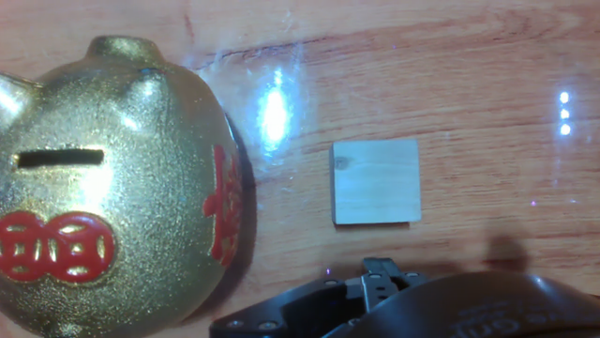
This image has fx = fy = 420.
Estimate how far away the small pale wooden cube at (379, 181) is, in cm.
24.3
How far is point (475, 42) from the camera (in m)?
0.301
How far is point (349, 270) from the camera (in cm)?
29.5
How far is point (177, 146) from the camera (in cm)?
19.2
